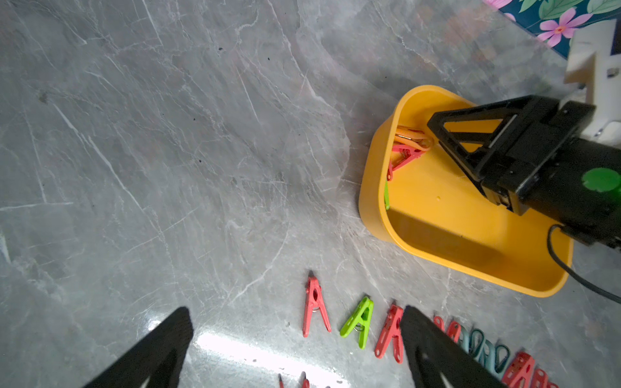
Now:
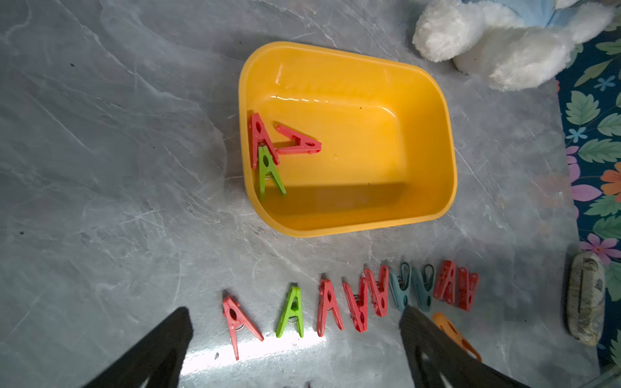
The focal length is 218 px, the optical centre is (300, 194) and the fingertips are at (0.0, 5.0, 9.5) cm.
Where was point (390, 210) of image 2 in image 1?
[476, 267]
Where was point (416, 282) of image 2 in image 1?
[485, 356]
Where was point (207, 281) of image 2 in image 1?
[301, 257]
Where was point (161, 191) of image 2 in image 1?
[293, 170]
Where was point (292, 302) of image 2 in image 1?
[363, 311]
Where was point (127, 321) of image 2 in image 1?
[237, 259]
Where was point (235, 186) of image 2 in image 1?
[347, 189]
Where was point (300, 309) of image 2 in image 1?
[368, 321]
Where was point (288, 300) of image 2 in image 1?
[360, 308]
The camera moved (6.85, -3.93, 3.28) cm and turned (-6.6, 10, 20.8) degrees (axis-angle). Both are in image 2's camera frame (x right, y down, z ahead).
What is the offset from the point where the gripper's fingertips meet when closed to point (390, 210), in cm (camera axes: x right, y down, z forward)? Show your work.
Match in image 1: (476, 267)
Lens distortion: small
With the camera's turn undone = (476, 267) rotated by (6.6, -10, -20.8) degrees = (427, 182)
Disparity in x = 427 - 390 = 37 px
Pixels from centre = 427 - 300 = 127 px
Depth = (focal length × move right - pixels from centre × move ahead) / disparity = (218 × 6.85 - 127 × 3.28) / 37 = (1493.3 - 416.56) / 37 = 1076.74 / 37 = 29.1 cm
Right of the camera ≈ 12.1 cm
Down from the camera ≈ 1.9 cm
Offset = (right, down, depth) - fingertips = (12.1, 1.9, 29.1) - (0.0, 5.0, 9.5) = (12.1, -3.1, 19.6) cm
Between the fingers? no
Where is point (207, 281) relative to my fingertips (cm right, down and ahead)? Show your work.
Match in image 1: (301, 257)
Lens distortion: small
With the camera's turn undone = (301, 257) rotated by (6.6, -10, -20.8) degrees = (281, 234)
Disparity in x = 281 - 207 = 74 px
Pixels from centre = 281 - 300 = -19 px
Depth = (focal length × move right - pixels from centre × move ahead) / disparity = (218 × 6.85 - (-19) × 3.28) / 74 = (1493.3 - (-62.32)) / 74 = 1555.62 / 74 = 21.0 cm
Right of the camera ≈ -9.0 cm
Down from the camera ≈ 7.8 cm
Offset = (right, down, depth) - fingertips = (-9.0, 7.8, 21.0) - (0.0, 5.0, 9.5) = (-9.0, 2.8, 11.5) cm
Between the fingers? no
